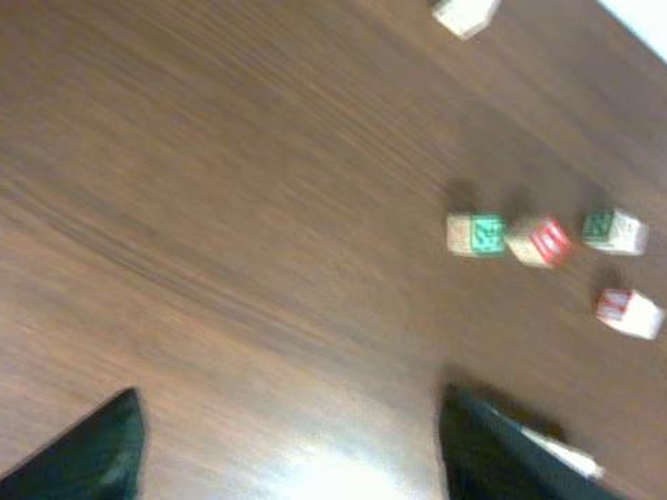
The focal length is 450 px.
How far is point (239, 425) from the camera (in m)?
0.348
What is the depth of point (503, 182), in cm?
40.1
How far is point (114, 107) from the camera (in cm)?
31.3
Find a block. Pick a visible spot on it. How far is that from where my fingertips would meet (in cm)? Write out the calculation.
Where the fingertips would meet: pixel (289, 410), depth ≈ 9.5 cm
Block: pixel (628, 311), depth ≈ 41.0 cm
Ahead = object depth - fingertip depth = 41.0 - 9.5 = 31.5 cm
Right of the fingertips ≈ 30.8 cm
Down from the fingertips ≈ 2.2 cm
Distance = sqrt(ahead^2 + right^2 + down^2) = sqrt(31.5^2 + 30.8^2 + 2.2^2) = 44.1 cm
